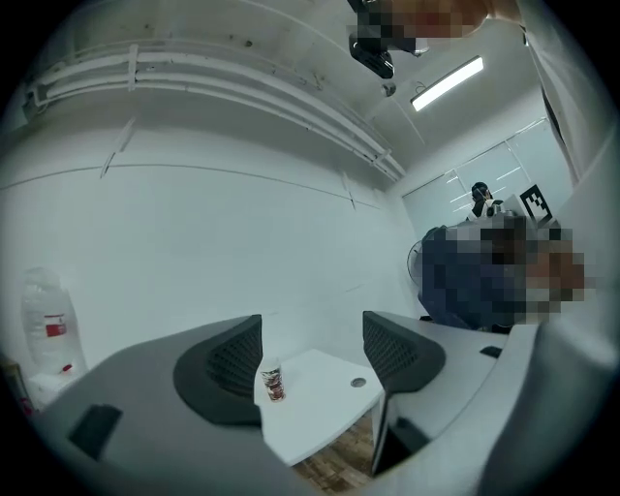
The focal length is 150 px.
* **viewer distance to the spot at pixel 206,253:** 29.9 in
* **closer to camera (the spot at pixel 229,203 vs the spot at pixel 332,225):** The spot at pixel 229,203
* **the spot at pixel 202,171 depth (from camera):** 33.6 in
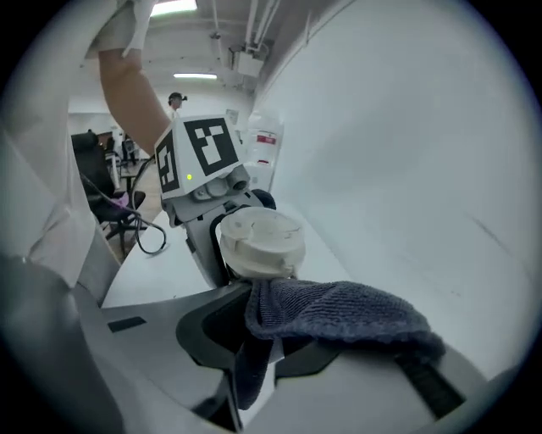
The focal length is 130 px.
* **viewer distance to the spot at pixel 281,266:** 4.1 in
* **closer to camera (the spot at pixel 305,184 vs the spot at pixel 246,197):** The spot at pixel 246,197
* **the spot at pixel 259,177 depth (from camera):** 46.3 in
